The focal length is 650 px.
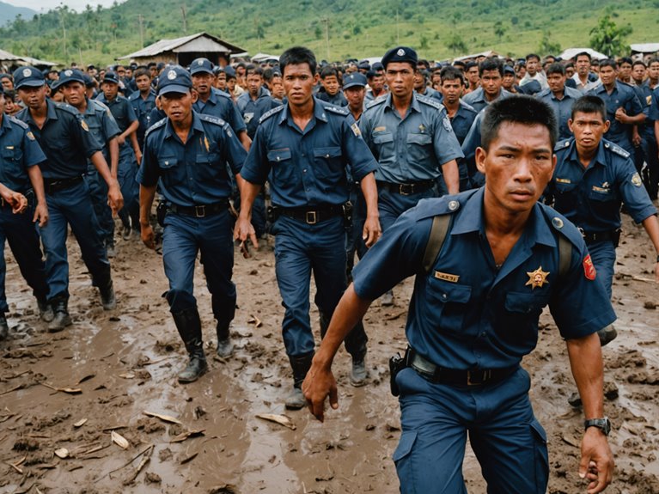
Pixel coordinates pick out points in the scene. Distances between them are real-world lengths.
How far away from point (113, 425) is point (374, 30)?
76935mm

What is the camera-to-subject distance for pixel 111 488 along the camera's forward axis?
400 centimetres

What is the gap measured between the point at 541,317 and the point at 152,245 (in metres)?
3.77

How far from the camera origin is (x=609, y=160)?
15.5 ft

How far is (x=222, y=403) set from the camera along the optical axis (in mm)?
4979

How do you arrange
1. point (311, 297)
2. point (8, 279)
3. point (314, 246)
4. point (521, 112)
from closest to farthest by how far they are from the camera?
point (521, 112)
point (314, 246)
point (311, 297)
point (8, 279)

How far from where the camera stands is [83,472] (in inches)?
164

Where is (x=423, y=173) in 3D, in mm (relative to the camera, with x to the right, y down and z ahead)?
(863, -681, 5983)

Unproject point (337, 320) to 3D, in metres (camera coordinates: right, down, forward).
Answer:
(0.03, 0.30, 2.66)

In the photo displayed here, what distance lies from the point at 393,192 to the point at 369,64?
9600mm

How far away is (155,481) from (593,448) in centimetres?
268

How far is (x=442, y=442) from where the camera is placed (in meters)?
2.45

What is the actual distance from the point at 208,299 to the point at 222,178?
88.1 inches

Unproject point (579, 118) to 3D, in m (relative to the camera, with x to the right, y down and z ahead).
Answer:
(1.83, -0.94, 4.70)

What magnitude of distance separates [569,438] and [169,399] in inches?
115

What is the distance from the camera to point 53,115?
273 inches

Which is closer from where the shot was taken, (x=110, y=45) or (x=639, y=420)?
(x=639, y=420)

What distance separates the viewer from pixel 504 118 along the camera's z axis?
2432mm

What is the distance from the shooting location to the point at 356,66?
51.4 ft

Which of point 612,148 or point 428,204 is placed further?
point 612,148

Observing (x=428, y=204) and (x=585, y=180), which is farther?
(x=585, y=180)

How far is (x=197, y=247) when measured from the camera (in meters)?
5.46

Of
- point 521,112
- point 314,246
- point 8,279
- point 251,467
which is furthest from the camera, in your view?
point 8,279
